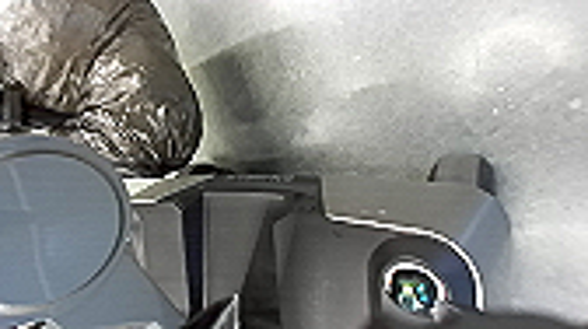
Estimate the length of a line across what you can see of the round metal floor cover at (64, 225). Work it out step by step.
True span ≈ 12.1 cm
Edge pixels: (64, 141), (64, 295)
Span in the image = 295 - 141 = 154 px
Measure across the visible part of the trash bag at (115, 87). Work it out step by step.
True span ≈ 24.5 cm
Edge pixels: (26, 87), (187, 87)
Span in the image = 187 - 26 = 161 px
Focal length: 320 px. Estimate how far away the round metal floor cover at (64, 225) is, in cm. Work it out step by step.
Depth = focal length * true span / span in the image = 320 * 12.1 / 154 = 25.1 cm
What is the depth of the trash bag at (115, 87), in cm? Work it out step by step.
Depth = focal length * true span / span in the image = 320 * 24.5 / 161 = 48.7 cm
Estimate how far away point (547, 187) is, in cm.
45.0
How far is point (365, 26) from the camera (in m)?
0.543
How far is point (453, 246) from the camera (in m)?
0.281
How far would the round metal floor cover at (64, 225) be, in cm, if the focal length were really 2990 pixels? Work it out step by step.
Depth = focal length * true span / span in the image = 2990 * 12.1 / 154 = 234.9 cm
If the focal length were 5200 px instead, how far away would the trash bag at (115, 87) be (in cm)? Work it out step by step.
Depth = focal length * true span / span in the image = 5200 * 24.5 / 161 = 791.3 cm
